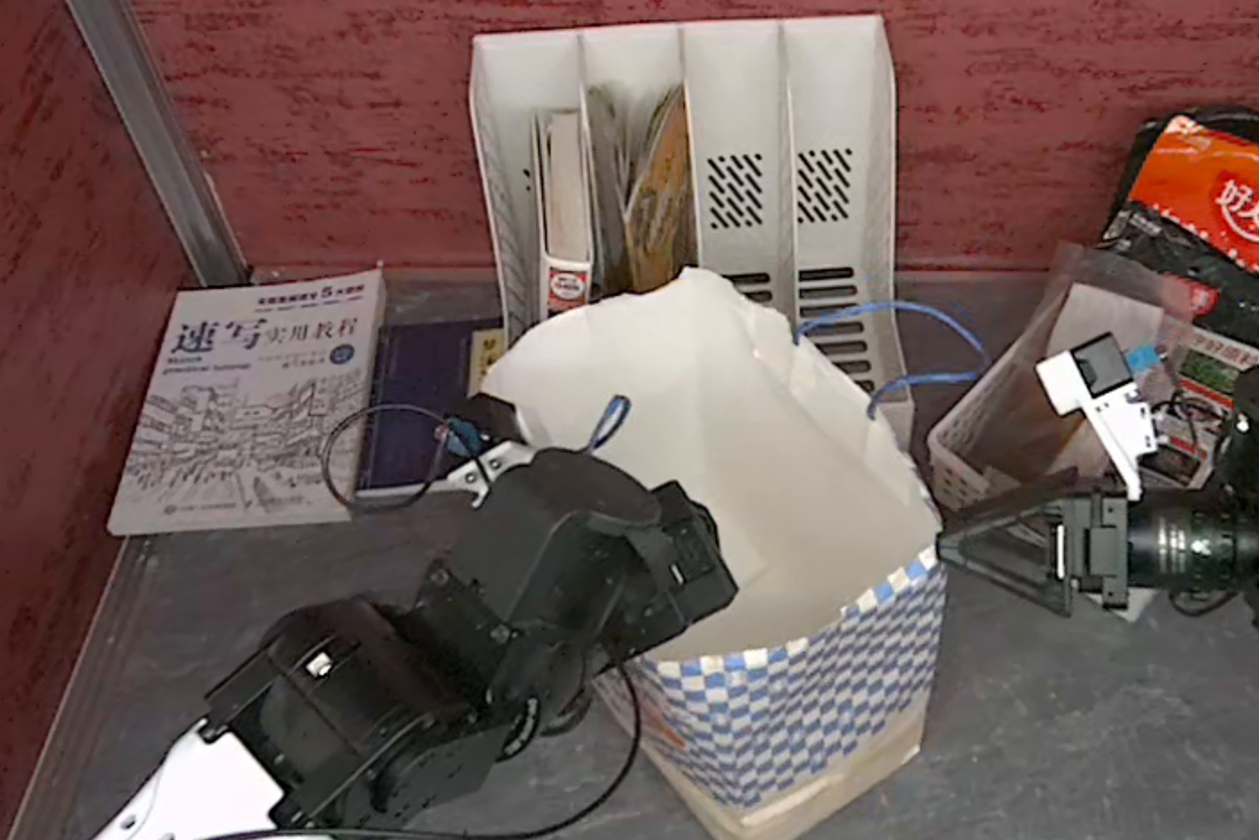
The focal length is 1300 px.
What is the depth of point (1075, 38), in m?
1.075
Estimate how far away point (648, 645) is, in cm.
62.3
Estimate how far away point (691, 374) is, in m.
0.962
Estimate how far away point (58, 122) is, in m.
0.995
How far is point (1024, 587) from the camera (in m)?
0.685
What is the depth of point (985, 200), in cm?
120.0
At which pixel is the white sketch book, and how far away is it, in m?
(257, 401), 1.117 m
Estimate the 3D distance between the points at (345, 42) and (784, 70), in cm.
36.4
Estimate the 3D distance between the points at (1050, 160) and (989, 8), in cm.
17.6
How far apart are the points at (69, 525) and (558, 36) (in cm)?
54.6
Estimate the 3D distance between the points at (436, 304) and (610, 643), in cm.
69.0
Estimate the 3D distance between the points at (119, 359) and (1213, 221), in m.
0.911
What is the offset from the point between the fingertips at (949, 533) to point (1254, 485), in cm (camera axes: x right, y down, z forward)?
14.8, -3.3, -8.0
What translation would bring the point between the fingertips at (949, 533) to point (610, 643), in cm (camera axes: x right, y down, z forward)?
-17.5, 3.5, -15.3
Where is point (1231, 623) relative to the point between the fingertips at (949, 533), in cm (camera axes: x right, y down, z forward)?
24.8, 9.5, 25.0
